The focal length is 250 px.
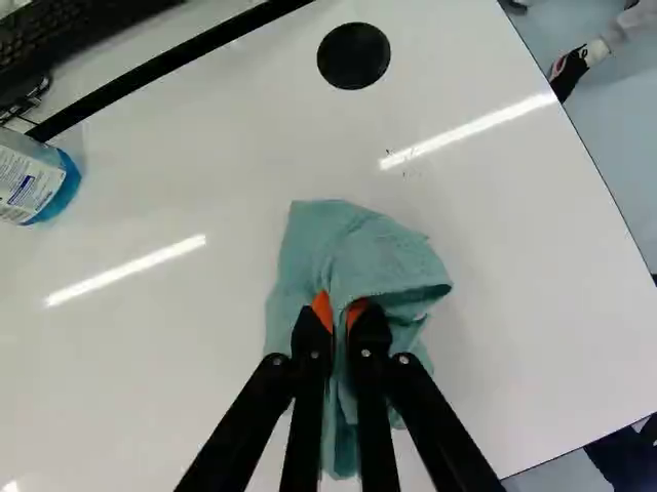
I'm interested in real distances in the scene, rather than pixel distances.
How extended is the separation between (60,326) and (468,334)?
49.0 centimetres

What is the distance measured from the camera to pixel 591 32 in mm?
1060

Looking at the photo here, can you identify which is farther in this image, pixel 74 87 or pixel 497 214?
pixel 74 87

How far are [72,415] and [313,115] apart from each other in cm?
46.9

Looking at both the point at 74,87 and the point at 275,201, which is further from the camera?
the point at 74,87

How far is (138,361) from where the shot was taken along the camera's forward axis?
0.940 feet

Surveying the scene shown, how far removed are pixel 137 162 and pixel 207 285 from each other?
0.620 ft

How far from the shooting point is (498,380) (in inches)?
10.03

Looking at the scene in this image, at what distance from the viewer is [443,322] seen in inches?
10.42

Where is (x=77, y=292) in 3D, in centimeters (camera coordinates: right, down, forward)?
(-32.7, 4.7, 30.0)

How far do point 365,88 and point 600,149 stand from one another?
52.41 inches

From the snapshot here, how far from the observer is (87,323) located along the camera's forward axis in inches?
11.64

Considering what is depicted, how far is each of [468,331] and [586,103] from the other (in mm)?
1440

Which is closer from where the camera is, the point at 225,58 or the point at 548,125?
the point at 548,125

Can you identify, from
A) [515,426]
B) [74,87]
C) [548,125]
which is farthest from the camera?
[74,87]

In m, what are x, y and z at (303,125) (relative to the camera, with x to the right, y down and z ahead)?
(-0.043, -0.159, 0.300)

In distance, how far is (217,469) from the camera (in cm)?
8.0

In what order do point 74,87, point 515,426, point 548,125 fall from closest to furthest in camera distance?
point 515,426 → point 548,125 → point 74,87

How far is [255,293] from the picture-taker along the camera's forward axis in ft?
0.94

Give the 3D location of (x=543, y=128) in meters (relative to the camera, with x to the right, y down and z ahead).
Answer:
(0.235, -0.145, 0.276)

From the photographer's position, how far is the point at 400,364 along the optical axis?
121 mm

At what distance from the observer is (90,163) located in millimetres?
318

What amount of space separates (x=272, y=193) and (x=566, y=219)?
1.095 ft
